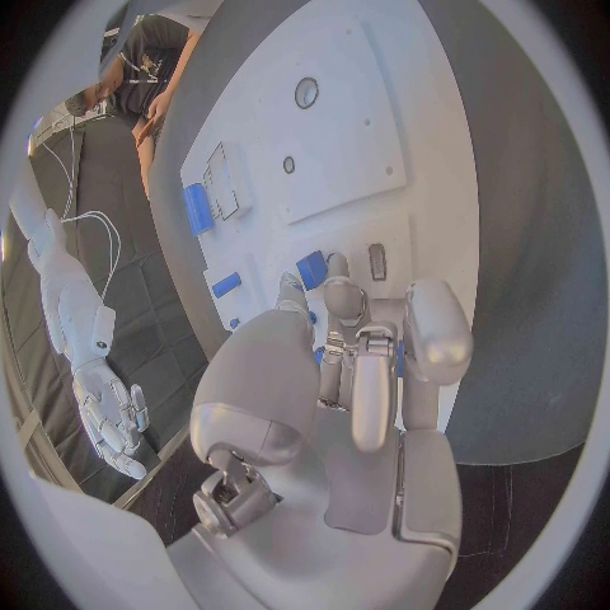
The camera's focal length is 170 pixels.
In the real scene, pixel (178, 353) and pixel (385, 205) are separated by 47.5in, point to point.
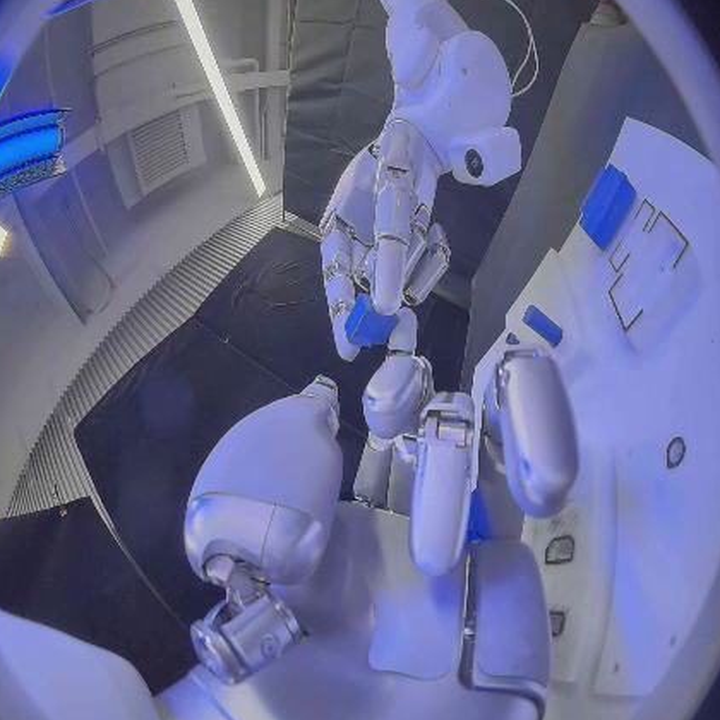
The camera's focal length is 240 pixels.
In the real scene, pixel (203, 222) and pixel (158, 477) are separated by 62.0in, point to point.
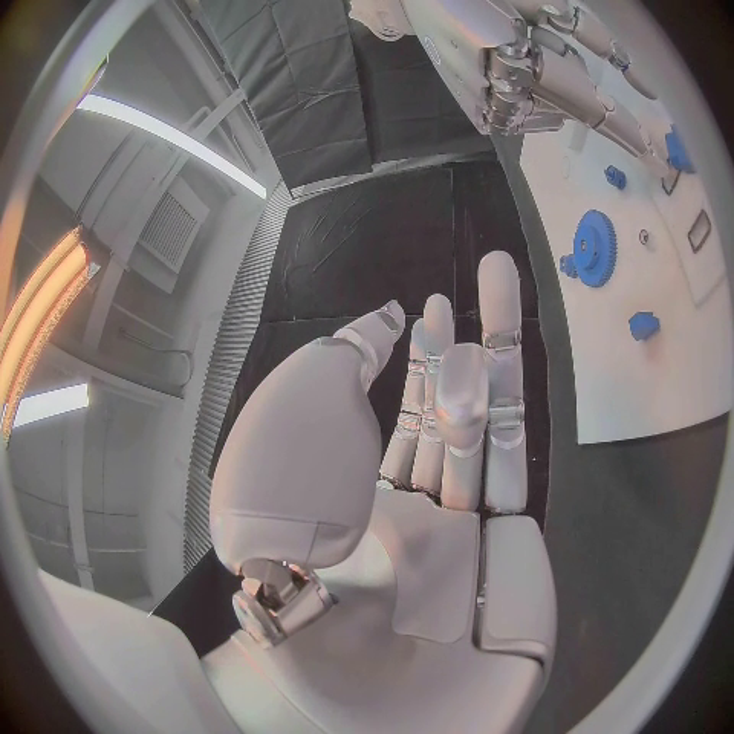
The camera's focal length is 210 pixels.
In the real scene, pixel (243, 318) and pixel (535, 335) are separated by 59.9in, point to point.
